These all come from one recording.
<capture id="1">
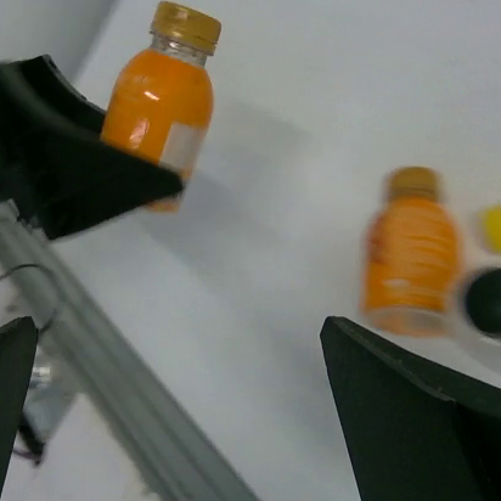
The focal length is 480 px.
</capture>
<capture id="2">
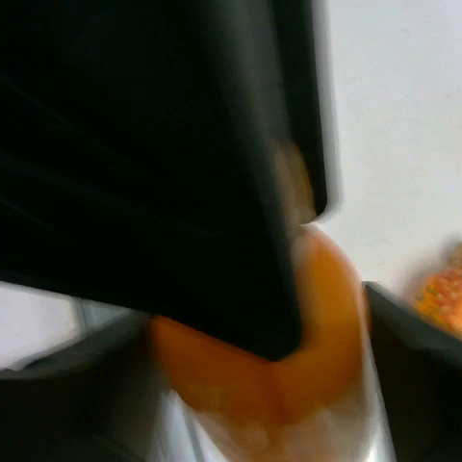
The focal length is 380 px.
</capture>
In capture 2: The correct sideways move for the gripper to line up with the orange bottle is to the right.
